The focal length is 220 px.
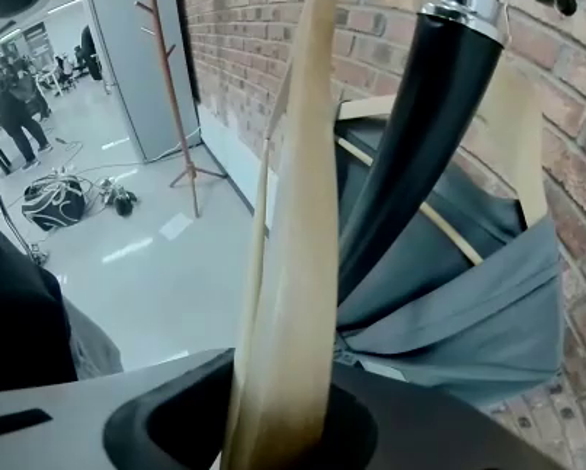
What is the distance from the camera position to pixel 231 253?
112.3 centimetres

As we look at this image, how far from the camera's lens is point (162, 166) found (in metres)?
1.490

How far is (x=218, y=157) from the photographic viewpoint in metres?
1.471

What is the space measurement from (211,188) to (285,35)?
1.058 metres

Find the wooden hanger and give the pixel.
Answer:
[297, 236]

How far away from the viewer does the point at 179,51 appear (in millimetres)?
1108

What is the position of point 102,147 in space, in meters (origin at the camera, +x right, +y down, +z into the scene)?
(-1.869, -0.911, 1.615)

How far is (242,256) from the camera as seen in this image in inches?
44.19

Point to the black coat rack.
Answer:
(450,89)

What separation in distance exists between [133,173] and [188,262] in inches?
39.79

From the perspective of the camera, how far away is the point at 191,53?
119.4 centimetres

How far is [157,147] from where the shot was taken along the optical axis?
1.467 m

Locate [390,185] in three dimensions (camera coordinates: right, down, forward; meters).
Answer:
(0.074, -0.037, 0.163)

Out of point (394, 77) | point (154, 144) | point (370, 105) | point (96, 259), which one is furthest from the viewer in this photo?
point (154, 144)

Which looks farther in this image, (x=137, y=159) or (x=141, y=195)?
(x=137, y=159)

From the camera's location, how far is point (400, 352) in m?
0.311

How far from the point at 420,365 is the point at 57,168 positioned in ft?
9.416

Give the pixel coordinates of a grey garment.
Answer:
(471, 309)

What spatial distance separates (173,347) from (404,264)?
96.4cm

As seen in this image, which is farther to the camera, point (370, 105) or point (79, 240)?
point (79, 240)
